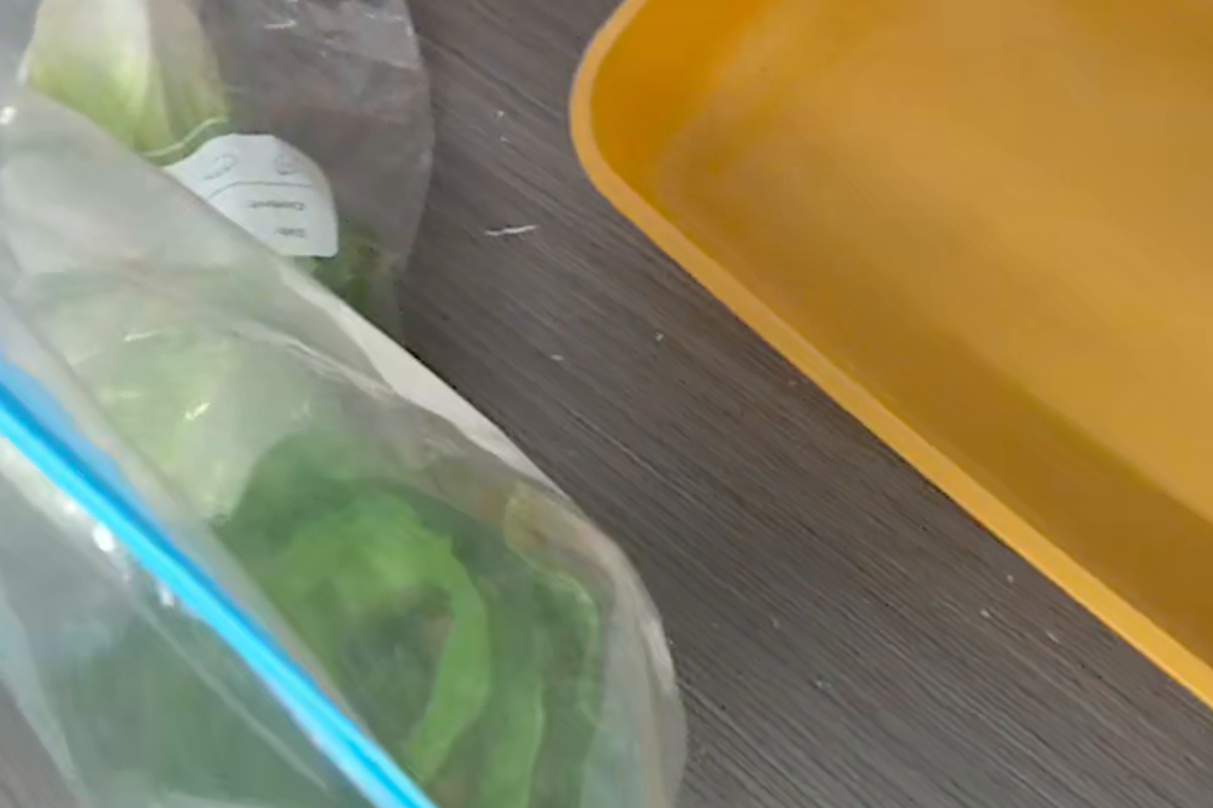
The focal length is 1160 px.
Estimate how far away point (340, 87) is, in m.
0.528
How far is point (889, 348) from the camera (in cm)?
42.6
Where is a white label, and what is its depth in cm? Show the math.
Location: (254, 173)
Edge pixels: (207, 143), (337, 238)
Span in the image = √((337 - 207)² + (238 - 143)²) = 161 px
Physical span ≈ 6.1 cm
Distance from the camera = focal length · physical span / span in the image = 1160 · 6.1 / 161 = 44.0 cm
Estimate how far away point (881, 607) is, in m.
0.403
